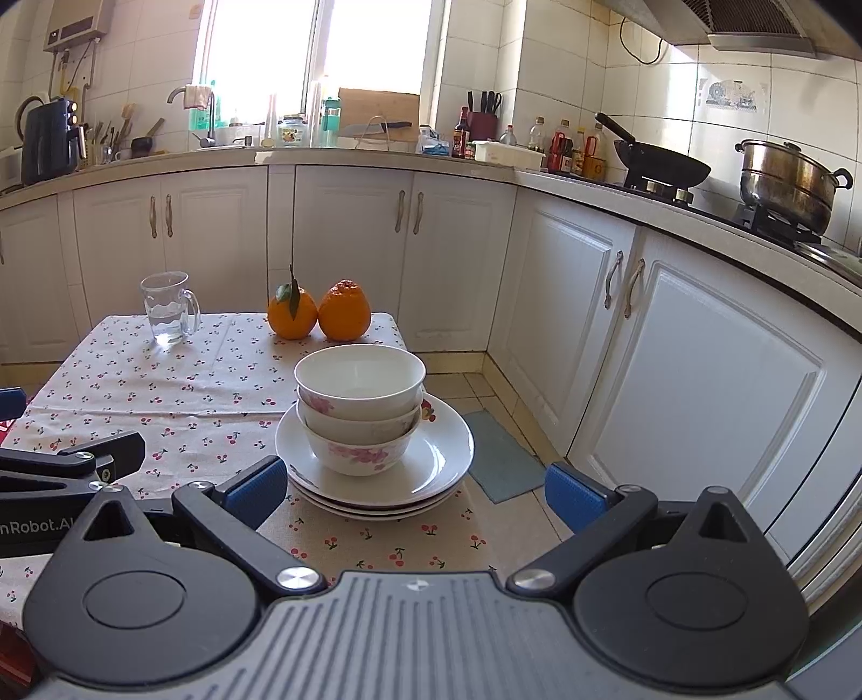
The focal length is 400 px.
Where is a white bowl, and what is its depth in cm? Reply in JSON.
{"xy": [333, 428], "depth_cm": 30.5}
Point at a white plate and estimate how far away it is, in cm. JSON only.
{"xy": [438, 455], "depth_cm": 38.5}
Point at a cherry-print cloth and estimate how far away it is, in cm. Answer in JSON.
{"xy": [208, 402], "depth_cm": 44.2}
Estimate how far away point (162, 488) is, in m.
0.317
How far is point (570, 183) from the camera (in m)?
0.935
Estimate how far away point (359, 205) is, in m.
1.223
